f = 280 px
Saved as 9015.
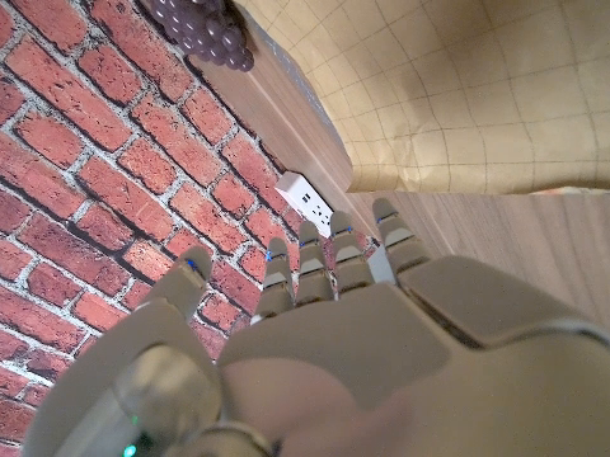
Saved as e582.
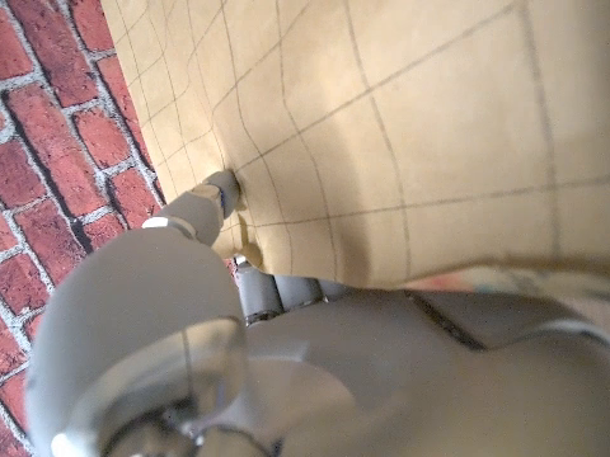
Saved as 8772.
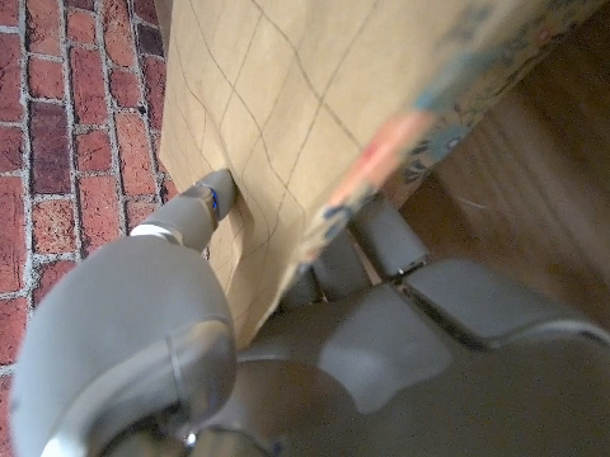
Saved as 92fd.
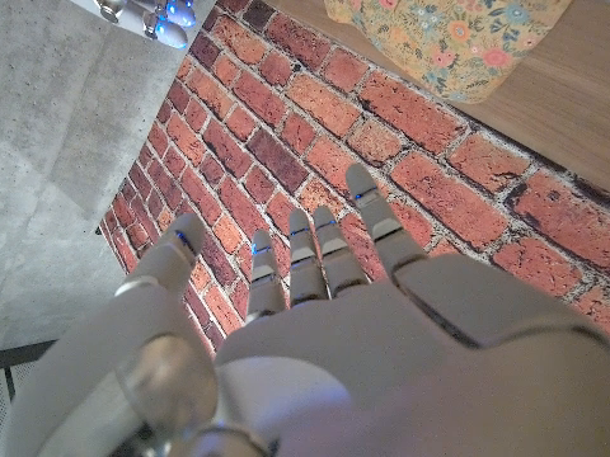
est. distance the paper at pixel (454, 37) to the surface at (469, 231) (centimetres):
26.0
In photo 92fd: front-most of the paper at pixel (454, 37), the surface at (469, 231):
paper at pixel (454, 37)
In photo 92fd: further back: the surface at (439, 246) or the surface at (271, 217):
surface at (271, 217)
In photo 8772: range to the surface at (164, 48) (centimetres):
63.9
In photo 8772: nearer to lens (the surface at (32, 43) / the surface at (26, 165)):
surface at (26, 165)
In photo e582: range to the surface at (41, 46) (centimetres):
36.7
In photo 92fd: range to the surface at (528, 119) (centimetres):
39.2
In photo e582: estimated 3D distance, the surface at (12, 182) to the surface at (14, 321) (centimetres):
19.2
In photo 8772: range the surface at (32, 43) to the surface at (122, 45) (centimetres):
16.6
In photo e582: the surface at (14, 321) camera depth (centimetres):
36.1
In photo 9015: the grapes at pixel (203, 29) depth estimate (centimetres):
25.7
